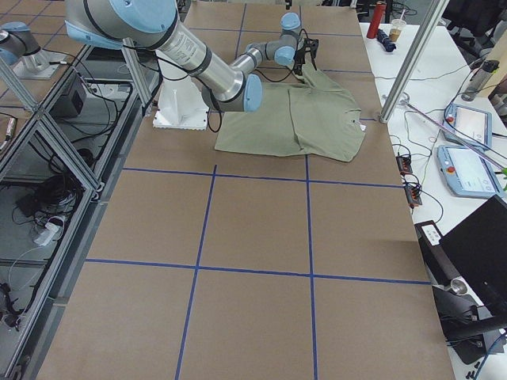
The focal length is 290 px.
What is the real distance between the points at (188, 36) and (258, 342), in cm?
87.0
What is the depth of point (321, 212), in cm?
114.9
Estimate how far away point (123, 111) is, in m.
2.551
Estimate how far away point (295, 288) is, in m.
0.980
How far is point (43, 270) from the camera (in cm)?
173.0
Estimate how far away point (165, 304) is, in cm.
95.0
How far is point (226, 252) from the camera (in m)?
1.052
